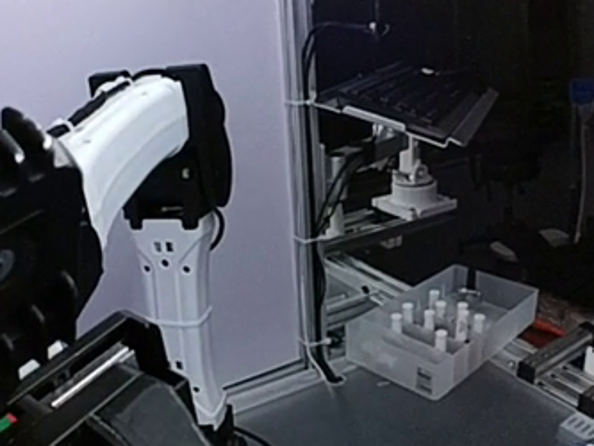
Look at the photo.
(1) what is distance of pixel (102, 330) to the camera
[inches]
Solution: 6.2
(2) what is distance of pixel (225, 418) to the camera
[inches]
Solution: 21.0
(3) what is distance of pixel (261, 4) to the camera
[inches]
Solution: 28.0
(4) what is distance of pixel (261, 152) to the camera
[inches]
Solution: 29.9
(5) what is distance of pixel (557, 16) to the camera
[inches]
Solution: 143.8
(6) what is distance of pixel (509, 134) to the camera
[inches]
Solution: 131.6
